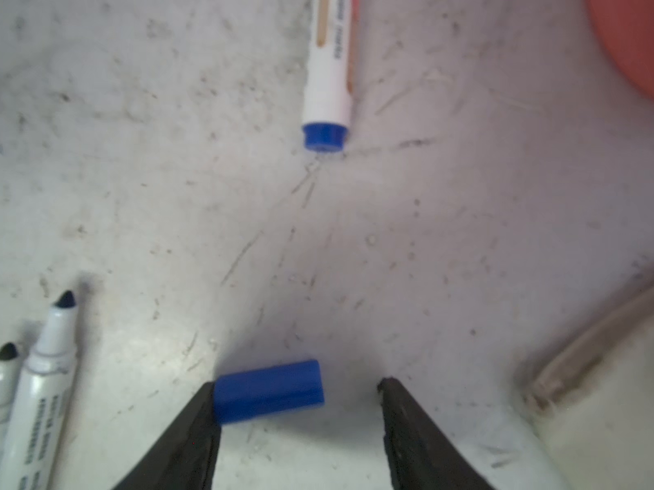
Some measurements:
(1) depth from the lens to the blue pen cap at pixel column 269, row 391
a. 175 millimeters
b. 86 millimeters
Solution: b. 86 millimeters
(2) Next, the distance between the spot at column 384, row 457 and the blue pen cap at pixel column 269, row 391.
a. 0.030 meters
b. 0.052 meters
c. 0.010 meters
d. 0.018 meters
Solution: b. 0.052 meters
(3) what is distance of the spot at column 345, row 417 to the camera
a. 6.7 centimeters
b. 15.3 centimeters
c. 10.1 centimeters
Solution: c. 10.1 centimeters
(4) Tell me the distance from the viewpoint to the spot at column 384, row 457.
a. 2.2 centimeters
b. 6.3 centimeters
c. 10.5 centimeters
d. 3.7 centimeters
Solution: c. 10.5 centimeters
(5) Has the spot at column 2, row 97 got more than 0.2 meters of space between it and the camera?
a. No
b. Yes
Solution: a. No
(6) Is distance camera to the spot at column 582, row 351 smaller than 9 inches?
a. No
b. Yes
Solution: b. Yes
